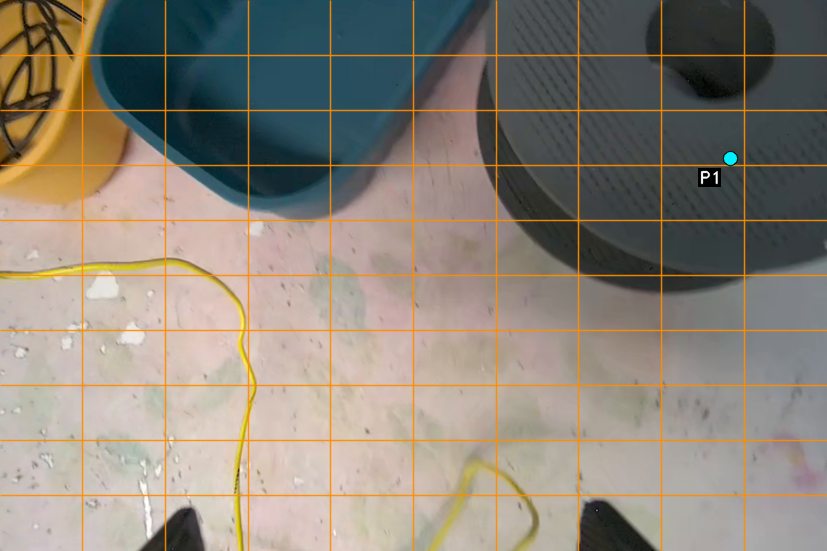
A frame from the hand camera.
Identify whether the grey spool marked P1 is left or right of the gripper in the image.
Pretty sure it's right.
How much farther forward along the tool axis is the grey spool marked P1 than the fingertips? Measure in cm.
Approx. 14.0 centimeters.
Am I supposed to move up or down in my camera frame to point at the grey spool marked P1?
Up, in its own frame.
